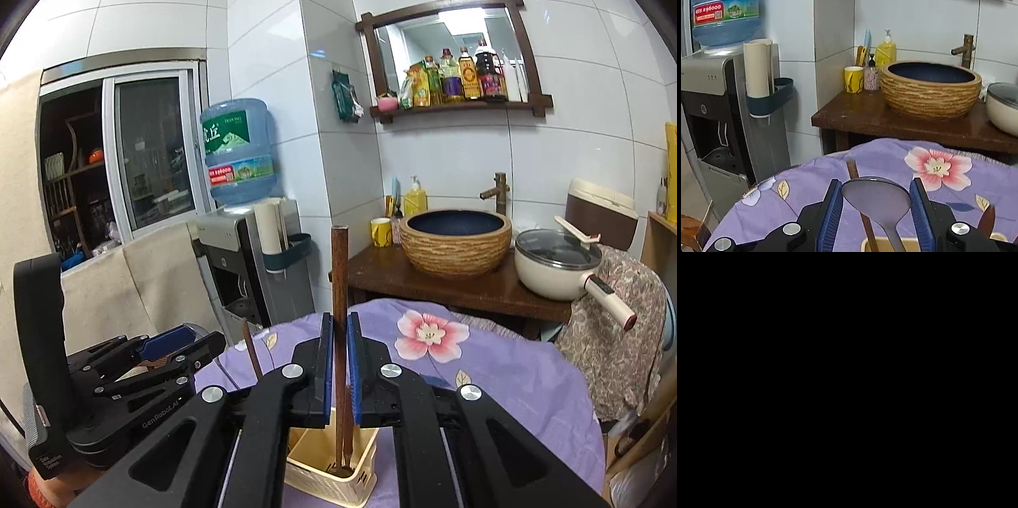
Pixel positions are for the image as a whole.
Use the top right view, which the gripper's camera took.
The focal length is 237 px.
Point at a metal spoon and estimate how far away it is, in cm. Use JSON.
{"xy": [878, 200], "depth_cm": 11.4}
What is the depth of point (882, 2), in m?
1.02
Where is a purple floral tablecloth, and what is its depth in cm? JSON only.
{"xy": [1013, 200], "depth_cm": 42.8}
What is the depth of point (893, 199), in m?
0.11
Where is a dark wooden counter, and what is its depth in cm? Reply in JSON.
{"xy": [862, 119], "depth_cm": 80.9}
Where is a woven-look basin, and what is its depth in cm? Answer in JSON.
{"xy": [930, 88], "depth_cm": 70.7}
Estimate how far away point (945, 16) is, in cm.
98.2
